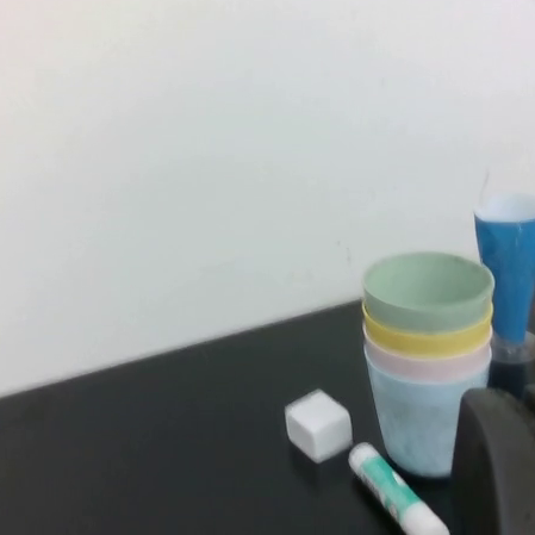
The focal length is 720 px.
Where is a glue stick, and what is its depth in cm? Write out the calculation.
Pixel: (397, 489)
Opposite edges: (383, 507), (408, 484)
Size in pixels = √((408 − 383)² + (507 − 484)²) = 34 px
Real size ≈ 2.1 cm
Depth = focal length × real size / size in pixels = 720 × 2.1 / 34 = 44.5 cm
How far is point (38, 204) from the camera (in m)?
0.61
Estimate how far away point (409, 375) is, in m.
0.45
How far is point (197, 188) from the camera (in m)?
0.65
